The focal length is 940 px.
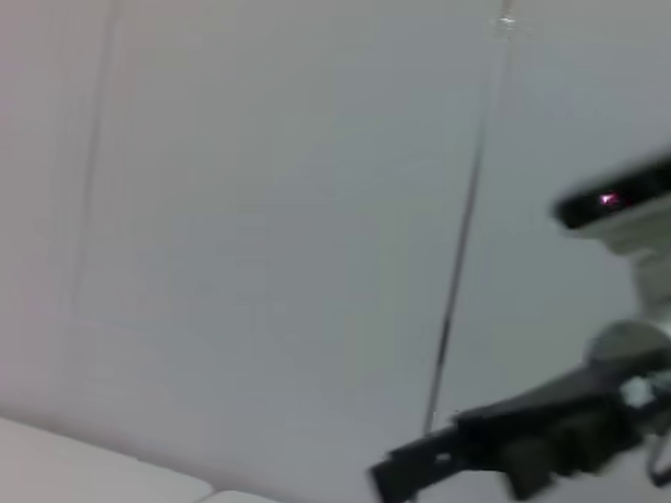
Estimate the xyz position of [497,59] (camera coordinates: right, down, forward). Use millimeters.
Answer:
(139, -165, 822)

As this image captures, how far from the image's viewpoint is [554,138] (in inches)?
31.84

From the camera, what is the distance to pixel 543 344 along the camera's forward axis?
81.7cm

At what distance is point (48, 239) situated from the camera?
0.970 m

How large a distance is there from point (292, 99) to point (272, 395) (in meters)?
0.282

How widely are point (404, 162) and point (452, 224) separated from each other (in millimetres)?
71

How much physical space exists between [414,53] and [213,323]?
31.8 centimetres

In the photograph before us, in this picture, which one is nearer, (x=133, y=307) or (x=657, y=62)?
(x=657, y=62)

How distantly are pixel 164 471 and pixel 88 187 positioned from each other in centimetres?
29.5

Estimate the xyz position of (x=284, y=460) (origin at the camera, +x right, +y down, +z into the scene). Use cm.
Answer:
(-4.9, 20.1, 89.5)

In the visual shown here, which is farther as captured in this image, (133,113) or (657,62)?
(133,113)

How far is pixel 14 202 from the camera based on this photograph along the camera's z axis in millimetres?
980

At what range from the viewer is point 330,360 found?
34.55 inches

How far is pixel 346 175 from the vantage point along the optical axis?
0.867 m

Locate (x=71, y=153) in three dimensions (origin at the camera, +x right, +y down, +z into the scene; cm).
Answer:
(-26.7, -9.9, 95.7)

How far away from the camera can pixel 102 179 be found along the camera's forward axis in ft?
3.110

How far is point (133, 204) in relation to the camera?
939mm

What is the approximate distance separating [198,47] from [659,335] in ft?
1.846

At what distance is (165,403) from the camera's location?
0.934 metres

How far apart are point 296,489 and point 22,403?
316 millimetres
